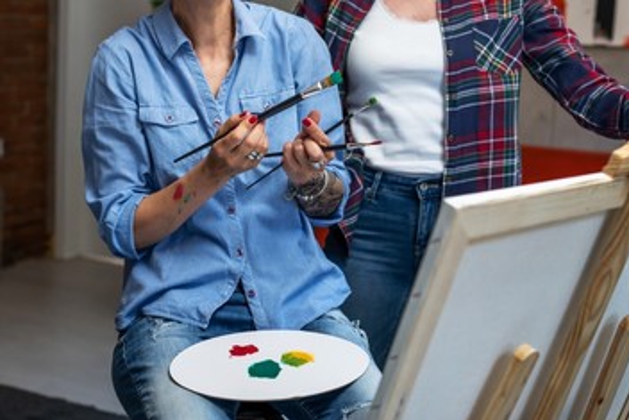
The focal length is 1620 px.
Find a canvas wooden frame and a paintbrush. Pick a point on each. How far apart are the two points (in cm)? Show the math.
Canvas wooden frame: at (536, 299), depth ≈ 229.3 cm
Paintbrush: at (276, 108), depth ≈ 258.9 cm
Offset across the image ≈ 49.4 cm
Depth offset = 258.9 − 229.3 = 29.6 cm
Distance = √(offset across the image² + depth offset²) = √(49.4² + 29.6²) = 57.6 cm
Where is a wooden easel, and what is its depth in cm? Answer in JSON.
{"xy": [588, 319], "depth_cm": 239.7}
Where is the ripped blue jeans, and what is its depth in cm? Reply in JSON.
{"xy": [213, 419], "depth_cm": 257.3}
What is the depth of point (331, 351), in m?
2.625
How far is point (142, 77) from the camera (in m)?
2.775
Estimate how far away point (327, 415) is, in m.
2.718
